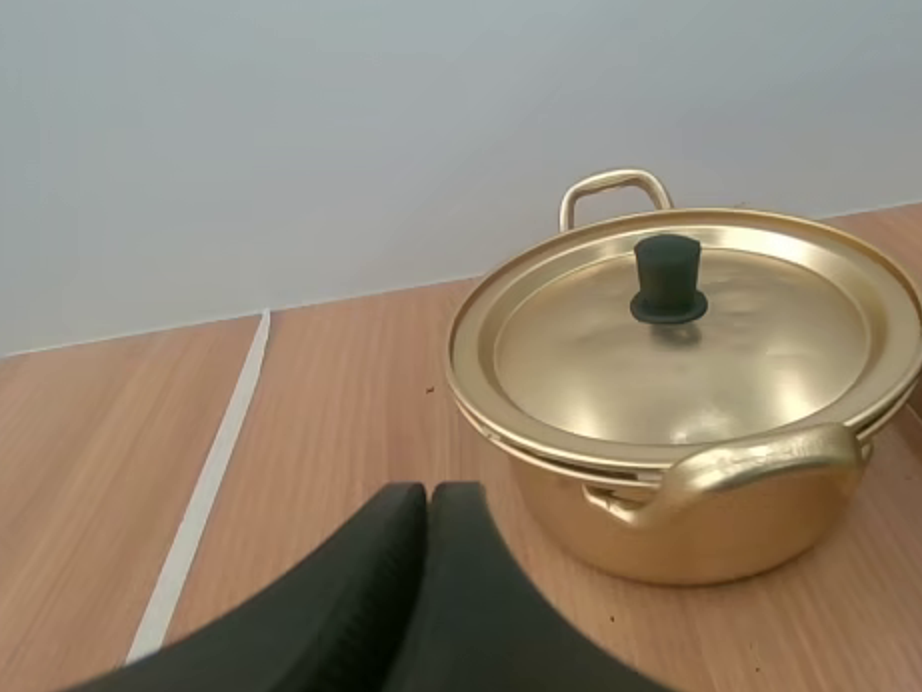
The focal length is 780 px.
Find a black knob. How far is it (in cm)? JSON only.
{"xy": [667, 261], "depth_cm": 26.7}
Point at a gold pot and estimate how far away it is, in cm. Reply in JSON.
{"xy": [685, 373], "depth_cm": 25.2}
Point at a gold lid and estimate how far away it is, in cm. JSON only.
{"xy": [815, 331], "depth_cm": 26.4}
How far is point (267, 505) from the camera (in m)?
0.343
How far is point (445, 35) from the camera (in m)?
0.418
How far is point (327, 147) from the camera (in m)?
0.447
